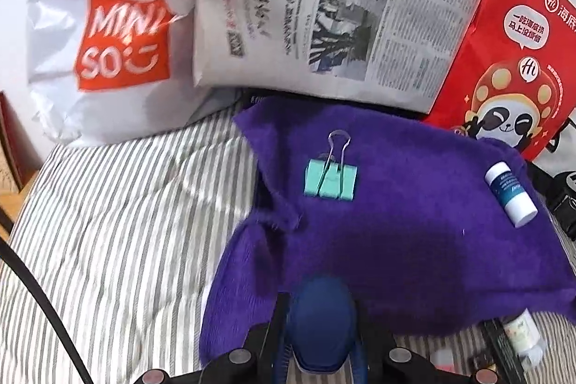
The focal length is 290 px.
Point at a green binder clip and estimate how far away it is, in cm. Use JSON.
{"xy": [331, 179], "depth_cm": 23.5}
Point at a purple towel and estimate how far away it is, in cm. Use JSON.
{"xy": [425, 246], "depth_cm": 23.4}
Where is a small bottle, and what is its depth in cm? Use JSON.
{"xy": [503, 183], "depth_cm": 28.4}
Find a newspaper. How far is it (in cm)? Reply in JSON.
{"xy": [321, 0], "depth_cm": 18.8}
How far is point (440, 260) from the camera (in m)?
0.229
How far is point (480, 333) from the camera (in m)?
0.199
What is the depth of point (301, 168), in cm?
25.1
